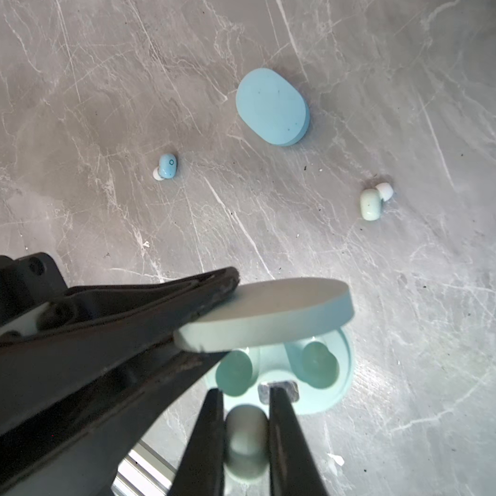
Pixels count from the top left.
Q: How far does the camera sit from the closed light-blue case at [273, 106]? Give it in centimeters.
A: ~23.2 centimeters.
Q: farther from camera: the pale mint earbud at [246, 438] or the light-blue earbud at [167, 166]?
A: The light-blue earbud.
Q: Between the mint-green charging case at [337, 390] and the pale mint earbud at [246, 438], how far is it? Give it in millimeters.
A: ~49 millimeters.
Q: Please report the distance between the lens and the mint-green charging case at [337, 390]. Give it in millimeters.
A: ~118 millimeters.
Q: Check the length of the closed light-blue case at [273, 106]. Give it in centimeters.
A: ~6.2 centimeters.
